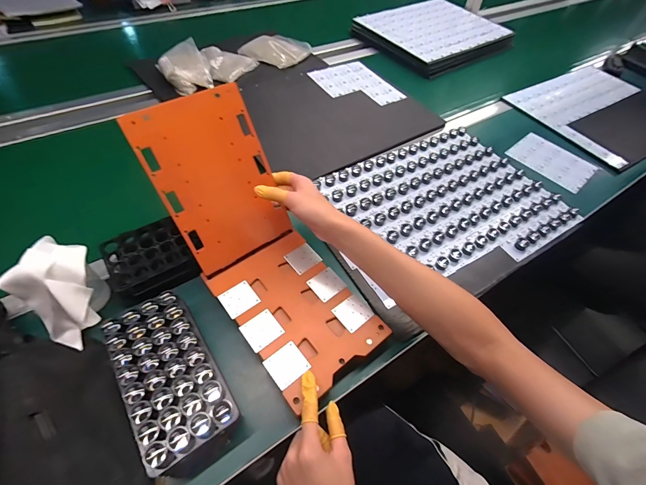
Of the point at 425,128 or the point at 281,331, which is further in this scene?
the point at 425,128

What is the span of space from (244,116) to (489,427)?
3.206ft

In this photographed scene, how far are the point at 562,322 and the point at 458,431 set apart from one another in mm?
756

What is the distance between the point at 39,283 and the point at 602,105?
4.548ft

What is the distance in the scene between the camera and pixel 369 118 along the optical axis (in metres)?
0.796

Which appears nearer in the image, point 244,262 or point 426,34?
point 244,262

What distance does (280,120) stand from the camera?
73.6 cm

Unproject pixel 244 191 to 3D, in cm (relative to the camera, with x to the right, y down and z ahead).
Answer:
(-11.9, -7.8, 47.9)

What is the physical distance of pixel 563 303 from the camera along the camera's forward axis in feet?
4.011

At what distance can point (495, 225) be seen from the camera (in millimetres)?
616

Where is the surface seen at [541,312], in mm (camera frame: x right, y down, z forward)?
(910, 292, 1318)

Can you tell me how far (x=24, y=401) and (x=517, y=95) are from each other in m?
1.235

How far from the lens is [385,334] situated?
45.0 cm

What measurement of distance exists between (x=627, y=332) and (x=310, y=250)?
4.484ft

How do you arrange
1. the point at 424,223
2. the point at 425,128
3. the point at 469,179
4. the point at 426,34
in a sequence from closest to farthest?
the point at 424,223, the point at 469,179, the point at 425,128, the point at 426,34

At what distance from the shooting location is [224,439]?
384 millimetres

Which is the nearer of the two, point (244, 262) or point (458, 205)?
point (244, 262)

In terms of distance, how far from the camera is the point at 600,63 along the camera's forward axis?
109.7 cm

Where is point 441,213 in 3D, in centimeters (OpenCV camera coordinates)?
(23.3, -5.6, 62.1)

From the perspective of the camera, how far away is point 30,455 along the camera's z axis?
0.351m

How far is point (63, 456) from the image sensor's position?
1.190 ft

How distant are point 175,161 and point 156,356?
0.248 meters

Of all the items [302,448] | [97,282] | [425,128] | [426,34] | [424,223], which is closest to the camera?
[302,448]
